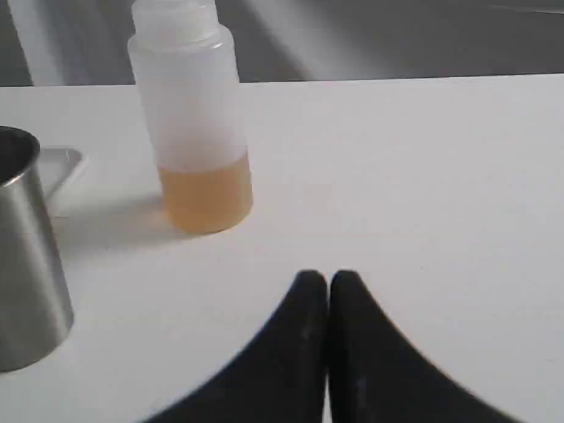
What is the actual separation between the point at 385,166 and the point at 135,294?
0.25 m

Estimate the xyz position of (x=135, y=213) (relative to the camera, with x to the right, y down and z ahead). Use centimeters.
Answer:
(-11.8, 0.2, 45.1)

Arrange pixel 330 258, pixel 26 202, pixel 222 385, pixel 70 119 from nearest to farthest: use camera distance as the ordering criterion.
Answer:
pixel 222 385, pixel 26 202, pixel 330 258, pixel 70 119

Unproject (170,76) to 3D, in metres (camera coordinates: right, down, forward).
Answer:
(-0.071, -0.087, 0.354)

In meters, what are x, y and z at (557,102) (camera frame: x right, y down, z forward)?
(0.315, -0.125, 0.602)

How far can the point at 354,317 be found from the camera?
0.09 m

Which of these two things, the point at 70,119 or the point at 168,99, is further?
the point at 70,119

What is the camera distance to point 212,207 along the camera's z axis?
0.42 metres

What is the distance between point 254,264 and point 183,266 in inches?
1.98

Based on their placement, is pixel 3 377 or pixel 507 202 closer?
pixel 3 377

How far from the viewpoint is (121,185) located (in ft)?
1.60

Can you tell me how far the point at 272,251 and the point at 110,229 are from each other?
5.10 inches

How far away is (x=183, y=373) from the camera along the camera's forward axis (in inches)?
12.57

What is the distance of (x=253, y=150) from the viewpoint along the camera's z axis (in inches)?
21.06

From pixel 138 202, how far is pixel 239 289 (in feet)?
0.47

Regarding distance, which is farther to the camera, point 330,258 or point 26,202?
point 330,258

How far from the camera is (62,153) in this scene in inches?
21.15

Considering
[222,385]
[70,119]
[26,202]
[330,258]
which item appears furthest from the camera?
[70,119]

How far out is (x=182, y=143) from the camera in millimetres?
383

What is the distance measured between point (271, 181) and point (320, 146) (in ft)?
0.26

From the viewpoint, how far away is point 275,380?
0.246 ft

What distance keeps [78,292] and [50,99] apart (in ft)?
1.15

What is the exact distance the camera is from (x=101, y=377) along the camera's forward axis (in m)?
0.32
